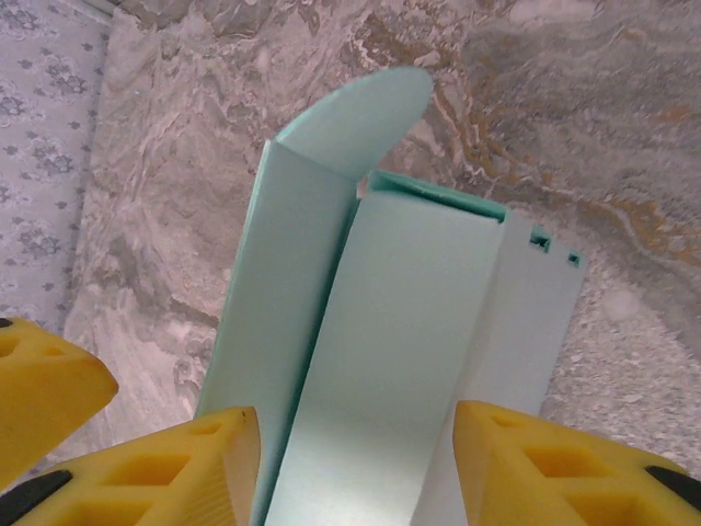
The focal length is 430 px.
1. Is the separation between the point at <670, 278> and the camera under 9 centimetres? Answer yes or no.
no
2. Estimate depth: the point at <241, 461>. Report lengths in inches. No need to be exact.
3 inches
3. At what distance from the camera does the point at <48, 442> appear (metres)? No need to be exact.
0.13 metres
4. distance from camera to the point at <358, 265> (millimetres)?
106 millimetres
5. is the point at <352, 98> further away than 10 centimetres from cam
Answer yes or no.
no
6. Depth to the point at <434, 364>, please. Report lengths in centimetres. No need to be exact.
10 centimetres
